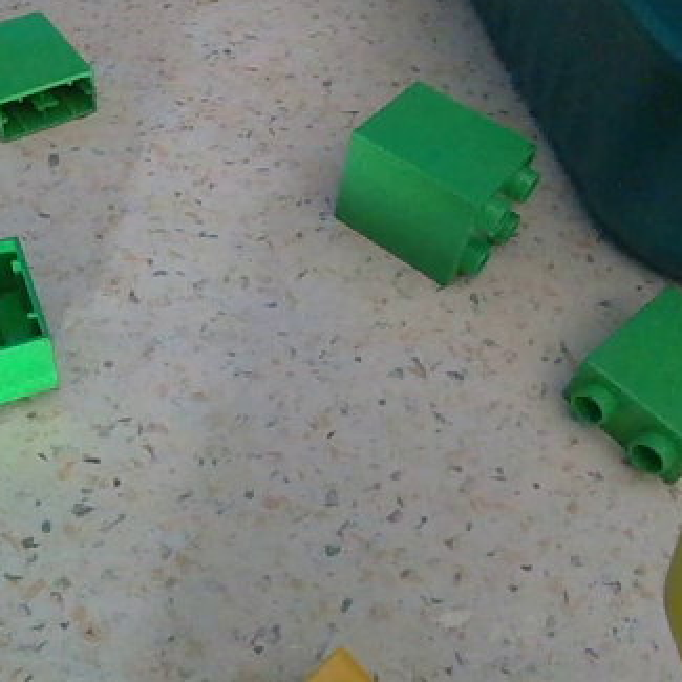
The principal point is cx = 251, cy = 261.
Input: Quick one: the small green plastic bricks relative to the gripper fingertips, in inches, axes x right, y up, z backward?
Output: (1.7, 2.1, -4.3)
